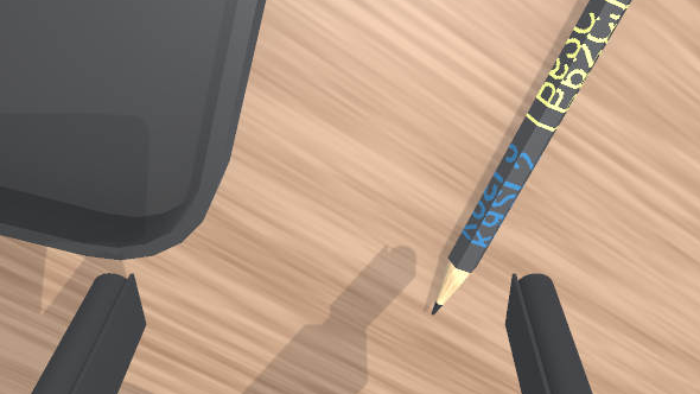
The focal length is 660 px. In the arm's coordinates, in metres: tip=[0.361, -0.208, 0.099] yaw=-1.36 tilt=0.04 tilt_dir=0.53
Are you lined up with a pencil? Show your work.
Pencil: pixel (561, 87)
Spot straight below the gripper: (340, 174)
Error right in the picture ≈ 0.055 m
Error up in the picture ≈ 0.029 m
Picture right, in the arm's axes = (cos(yaw), sin(yaw)) = (cos(-1.36), sin(-1.36)) = (0.209, -0.978)
Picture up, in the arm's axes = (-sin(yaw), cos(yaw)) = (0.978, 0.209)
Move = error right × picture right + error up × picture up = 0.055 × (0.209, -0.978) + 0.029 × (0.978, 0.209) = (0.040, -0.048) m
Goal = tip + move = (0.361, -0.208) + (0.040, -0.048) = (0.401, -0.256) m
Length of the move = √(0.040² + (-0.048)²) = 0.062 m
Lined up (within 0.02 m)? 0.062 ≥ 0.02, so no
